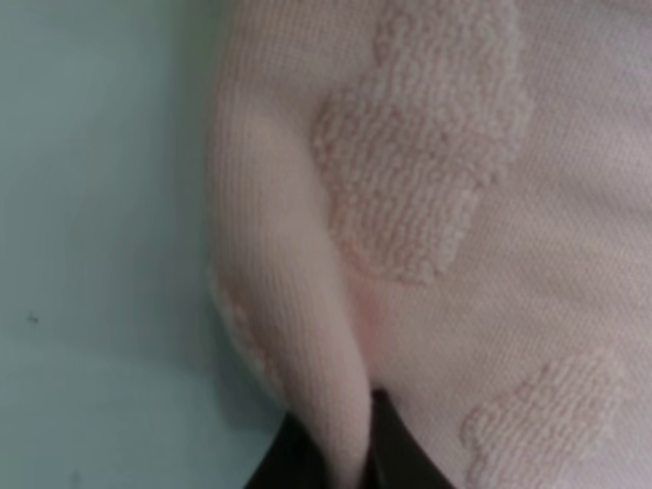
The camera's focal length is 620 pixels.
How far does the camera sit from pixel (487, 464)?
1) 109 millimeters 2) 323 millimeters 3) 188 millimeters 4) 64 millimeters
1)
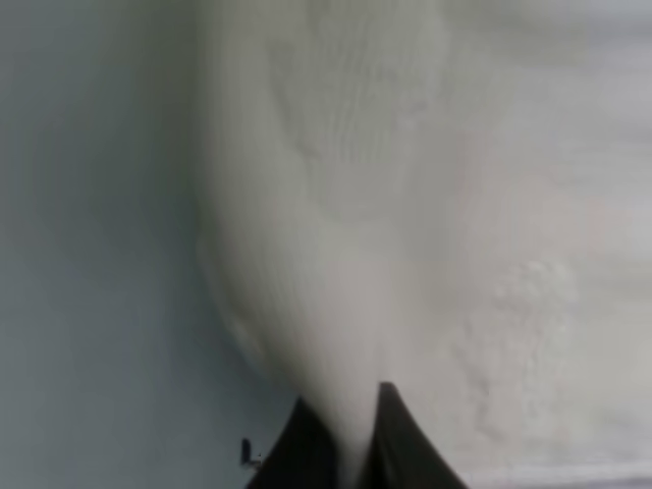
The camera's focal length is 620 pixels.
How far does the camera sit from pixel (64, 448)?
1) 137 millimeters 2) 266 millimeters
1)
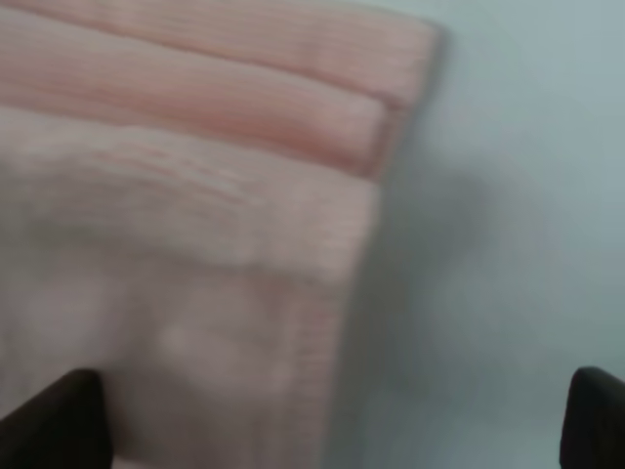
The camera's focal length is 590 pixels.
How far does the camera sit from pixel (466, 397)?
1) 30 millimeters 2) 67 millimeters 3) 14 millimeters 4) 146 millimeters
4)
